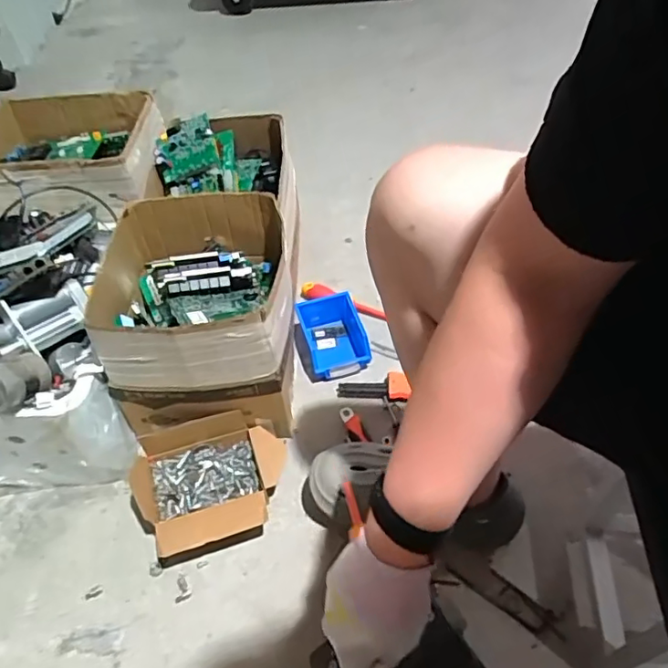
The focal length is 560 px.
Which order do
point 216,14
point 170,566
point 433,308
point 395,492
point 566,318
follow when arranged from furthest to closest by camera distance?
point 216,14 > point 170,566 > point 433,308 > point 395,492 > point 566,318

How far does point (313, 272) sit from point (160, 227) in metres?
0.363

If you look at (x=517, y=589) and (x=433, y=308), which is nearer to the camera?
(x=433, y=308)

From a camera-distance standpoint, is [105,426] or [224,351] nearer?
[224,351]

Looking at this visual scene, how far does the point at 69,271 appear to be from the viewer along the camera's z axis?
2.779 ft

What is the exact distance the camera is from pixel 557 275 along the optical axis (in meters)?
0.376

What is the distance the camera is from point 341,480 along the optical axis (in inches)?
29.94

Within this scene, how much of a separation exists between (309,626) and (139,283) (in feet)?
1.920

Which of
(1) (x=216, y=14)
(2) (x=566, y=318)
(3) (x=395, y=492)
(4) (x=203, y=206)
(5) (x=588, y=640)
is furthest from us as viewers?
(1) (x=216, y=14)

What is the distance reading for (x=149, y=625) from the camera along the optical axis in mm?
739

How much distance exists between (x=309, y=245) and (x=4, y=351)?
64.5cm

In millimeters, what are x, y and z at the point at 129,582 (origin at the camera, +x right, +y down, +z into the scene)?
(-286, 347, 775)

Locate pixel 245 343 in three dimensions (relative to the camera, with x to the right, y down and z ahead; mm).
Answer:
(-117, 13, 733)

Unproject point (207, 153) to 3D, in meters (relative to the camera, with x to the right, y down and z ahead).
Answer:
(-0.221, -0.316, 0.973)

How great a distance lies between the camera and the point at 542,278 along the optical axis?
377mm

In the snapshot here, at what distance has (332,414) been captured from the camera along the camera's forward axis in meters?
0.931

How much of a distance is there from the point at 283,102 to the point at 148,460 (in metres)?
1.257

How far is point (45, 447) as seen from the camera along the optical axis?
2.636 feet

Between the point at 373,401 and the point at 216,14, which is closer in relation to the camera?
the point at 373,401

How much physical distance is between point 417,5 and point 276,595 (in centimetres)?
194.2

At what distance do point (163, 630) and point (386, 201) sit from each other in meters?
0.626

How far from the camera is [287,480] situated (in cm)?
87.0

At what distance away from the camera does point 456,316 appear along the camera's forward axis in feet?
1.289
